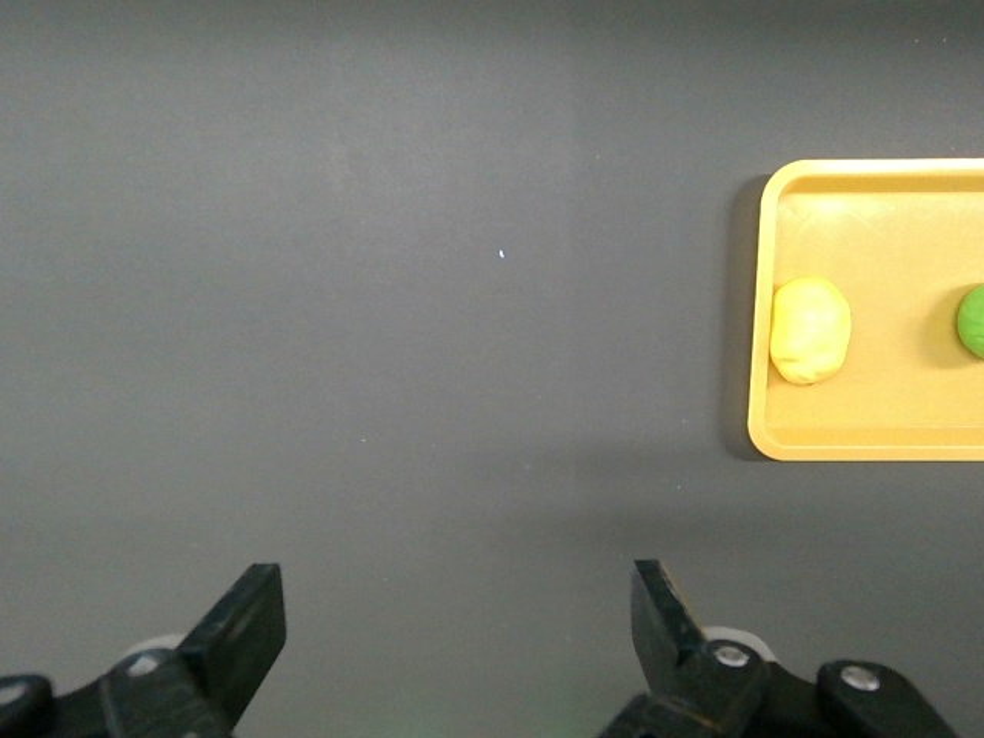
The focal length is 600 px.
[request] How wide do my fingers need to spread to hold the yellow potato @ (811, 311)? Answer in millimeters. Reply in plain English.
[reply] The real width of the yellow potato @ (811, 311) is roughly 66mm.
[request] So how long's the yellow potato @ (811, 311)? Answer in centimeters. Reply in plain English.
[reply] Along its longest axis, the yellow potato @ (811, 311) measures 9.4cm.
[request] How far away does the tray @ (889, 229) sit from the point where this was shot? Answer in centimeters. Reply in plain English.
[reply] Seen from the camera, the tray @ (889, 229) lies at a depth of 53.0cm.
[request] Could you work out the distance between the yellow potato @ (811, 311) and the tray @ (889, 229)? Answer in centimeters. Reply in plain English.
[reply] The direct distance between the yellow potato @ (811, 311) and the tray @ (889, 229) works out to 11.2cm.
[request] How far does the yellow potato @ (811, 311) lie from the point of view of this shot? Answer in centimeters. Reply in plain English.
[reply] The camera sees the yellow potato @ (811, 311) at a depth of 51.1cm.
